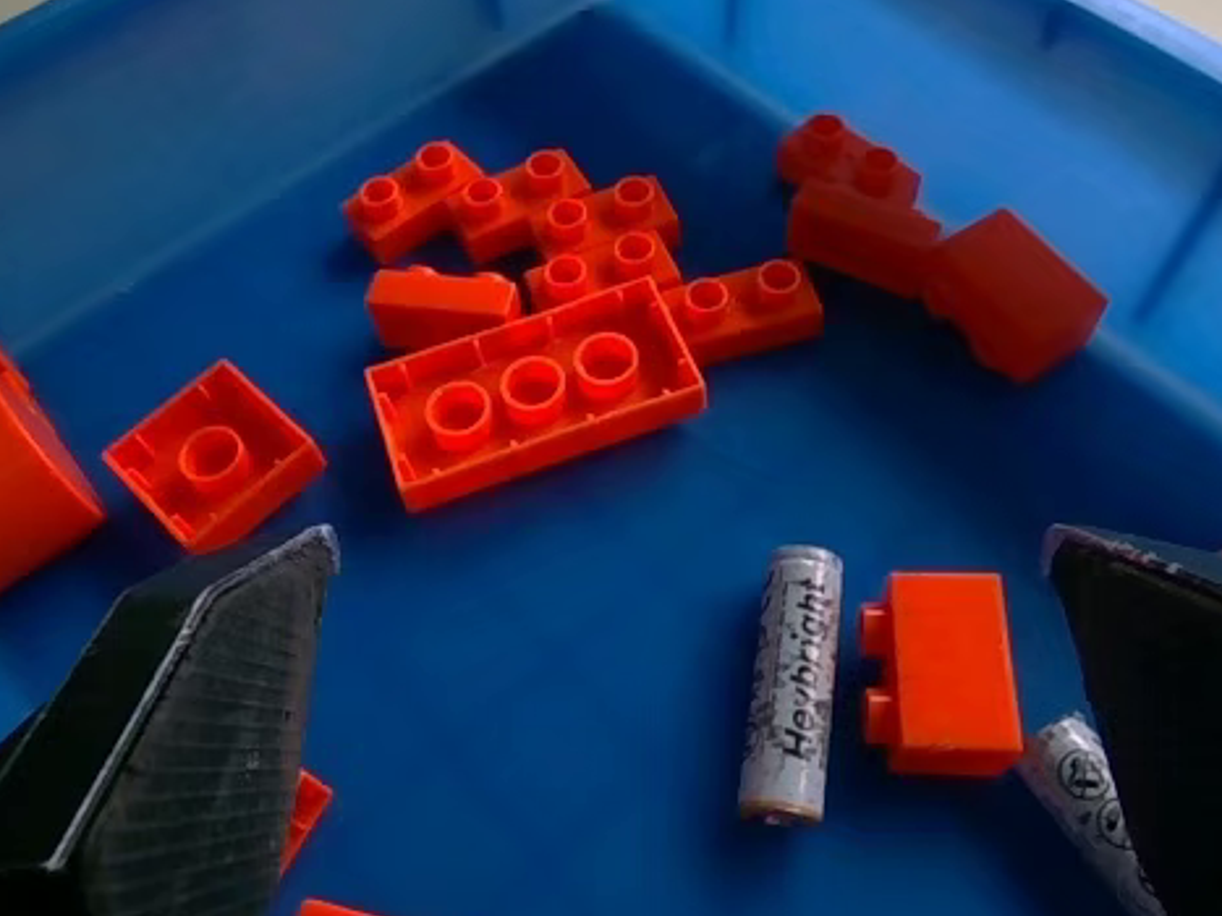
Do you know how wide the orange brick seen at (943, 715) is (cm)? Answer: 1.9 centimeters
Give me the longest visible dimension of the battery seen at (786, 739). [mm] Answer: 45 millimeters
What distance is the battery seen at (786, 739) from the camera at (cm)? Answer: 15.8 centimeters
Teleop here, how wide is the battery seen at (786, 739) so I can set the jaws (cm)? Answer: 1.2 centimeters
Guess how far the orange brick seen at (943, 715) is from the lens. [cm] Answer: 15.4 centimeters
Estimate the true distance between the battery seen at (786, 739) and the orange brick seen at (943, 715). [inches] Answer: 0.9 inches
